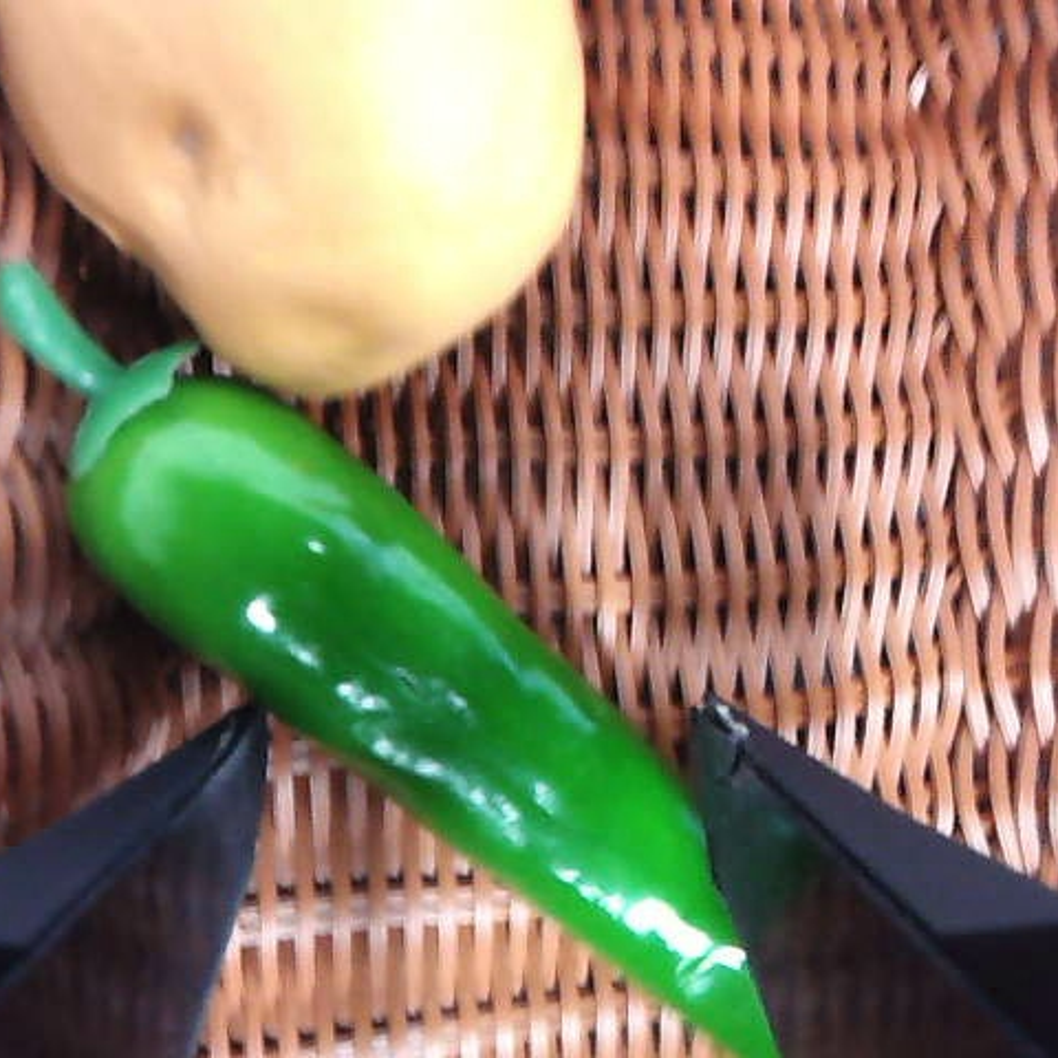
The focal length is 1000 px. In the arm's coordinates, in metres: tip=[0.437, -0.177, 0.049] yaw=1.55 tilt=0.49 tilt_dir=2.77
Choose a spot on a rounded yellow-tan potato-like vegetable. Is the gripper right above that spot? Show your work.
Rounded yellow-tan potato-like vegetable: at (289, 166)
Spot straight below the gripper: (483, 732)
Offset right in the image ≈ -0.025 m
Offset up in the image ≈ 0.059 m
Image right, in the arm's axes = (cos(yaw), sin(yaw)) = (cos(1.55), sin(1.55)) = (0.021, 1.000)
Image up, in the arm's axes = (-sin(yaw), cos(yaw)) = (-1.000, 0.021)
Move = offset right × image right + offset up × image up = -0.025 × (0.021, 1.000) + 0.059 × (-1.000, 0.021) = (-0.060, -0.024) m
Target = tip + move = (0.437, -0.177) + (-0.060, -0.024) = (0.377, -0.201) m
Length of the move = √((-0.060)² + (-0.024)²) = 0.065 m
Lined up (within 0.02 m)? 0.065 ≥ 0.02, so no
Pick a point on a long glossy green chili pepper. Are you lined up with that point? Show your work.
Long glossy green chili pepper: at (393, 673)
Spot straight below the gripper: (483, 732)
Offset right in the image ≈ -0.012 m
Offset up in the image ≈ 0.009 m
Image right, in the arm's axes = (cos(yaw), sin(yaw)) = (cos(1.55), sin(1.55)) = (0.021, 1.000)
Image up, in the arm's axes = (-sin(yaw), cos(yaw)) = (-1.000, 0.021)
Move = offset right × image right + offset up × image up = -0.012 × (0.021, 1.000) + 0.009 × (-1.000, 0.021) = (-0.009, -0.012) m
Target = tip + move = (0.437, -0.177) + (-0.009, -0.012) = (0.428, -0.189) m
Length of the move = √((-0.009)² + (-0.012)²) = 0.015 m
Lined up (within 0.02 m)? 0.015 < 0.02, so yes
